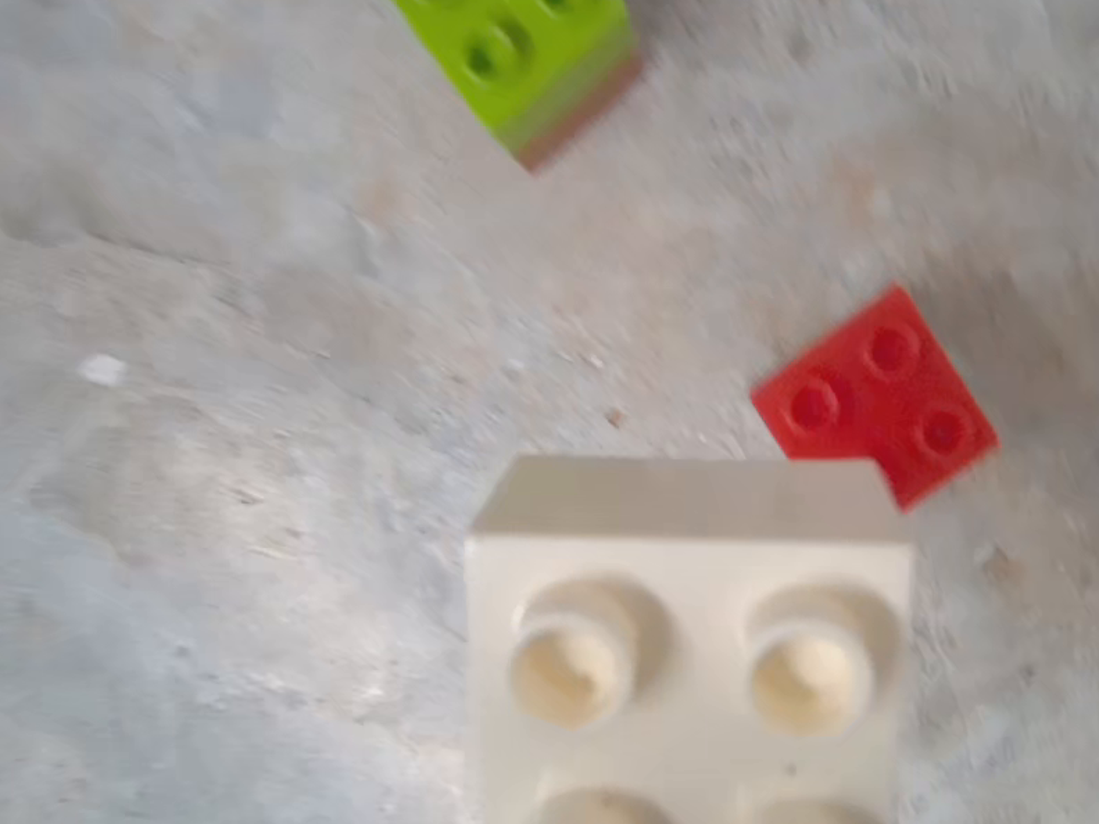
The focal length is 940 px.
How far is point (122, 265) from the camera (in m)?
0.210
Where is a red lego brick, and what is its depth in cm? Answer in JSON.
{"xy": [869, 396], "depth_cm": 16.0}
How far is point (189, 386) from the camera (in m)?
0.210
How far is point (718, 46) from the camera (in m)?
0.197
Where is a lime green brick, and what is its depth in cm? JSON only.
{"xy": [508, 2], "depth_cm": 16.0}
